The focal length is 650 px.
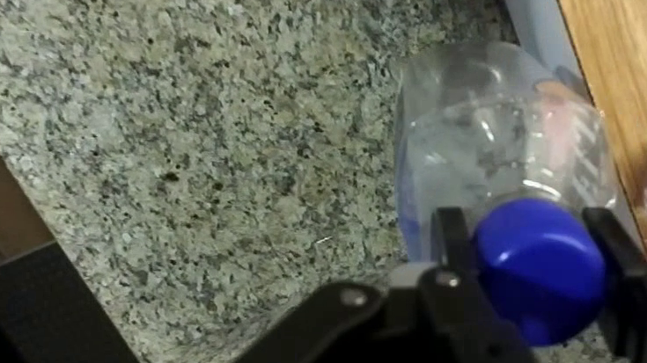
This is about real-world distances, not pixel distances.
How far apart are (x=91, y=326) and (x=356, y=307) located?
170.5cm

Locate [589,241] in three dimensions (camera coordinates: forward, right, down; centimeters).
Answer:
(14.0, 6.0, 1.4)

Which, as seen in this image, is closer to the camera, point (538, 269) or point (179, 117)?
point (538, 269)

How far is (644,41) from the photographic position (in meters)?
0.357

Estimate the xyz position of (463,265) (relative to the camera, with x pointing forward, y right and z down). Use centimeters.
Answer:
(13.1, 2.9, 1.8)

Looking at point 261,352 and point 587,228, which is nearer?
point 261,352

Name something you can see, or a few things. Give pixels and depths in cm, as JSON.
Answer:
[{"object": "granite counter-top", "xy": [150, 94], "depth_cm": 58.3}]

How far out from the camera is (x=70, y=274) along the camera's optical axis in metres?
1.647

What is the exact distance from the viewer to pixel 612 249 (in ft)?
0.446

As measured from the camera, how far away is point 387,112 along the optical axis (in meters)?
0.563

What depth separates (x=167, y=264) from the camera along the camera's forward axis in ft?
2.085

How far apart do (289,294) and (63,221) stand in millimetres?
216

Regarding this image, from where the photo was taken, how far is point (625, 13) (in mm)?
353

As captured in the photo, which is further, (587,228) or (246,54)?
(246,54)

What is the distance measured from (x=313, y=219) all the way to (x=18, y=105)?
0.271 m

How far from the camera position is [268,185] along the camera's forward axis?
59.8 centimetres

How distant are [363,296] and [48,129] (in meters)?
0.547

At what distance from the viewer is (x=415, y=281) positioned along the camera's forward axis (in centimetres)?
13.3
